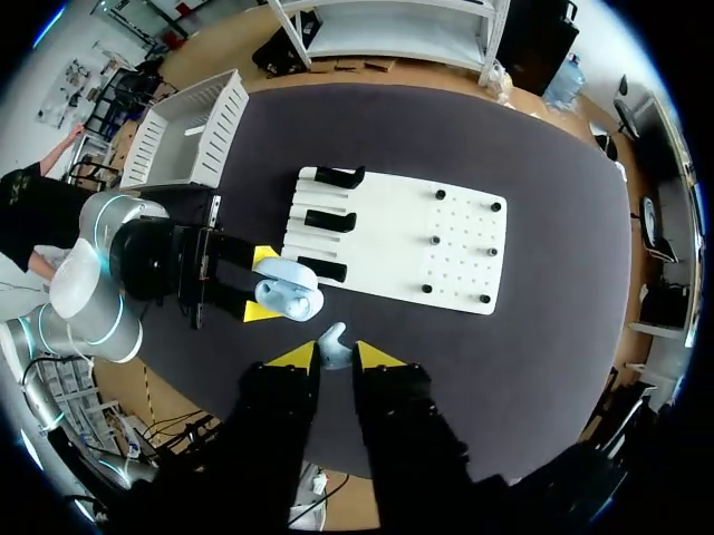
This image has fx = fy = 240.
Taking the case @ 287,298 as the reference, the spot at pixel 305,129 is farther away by 6.9 inches.
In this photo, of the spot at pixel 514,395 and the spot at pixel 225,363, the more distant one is the spot at pixel 225,363.
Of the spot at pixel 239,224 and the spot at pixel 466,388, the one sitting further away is the spot at pixel 239,224.
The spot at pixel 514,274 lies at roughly 10.1 inches from the camera.
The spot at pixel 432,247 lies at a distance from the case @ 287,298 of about 7.7 inches.
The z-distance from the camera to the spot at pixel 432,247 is 11.0 inches.
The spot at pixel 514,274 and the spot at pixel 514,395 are 7.4 inches apart.
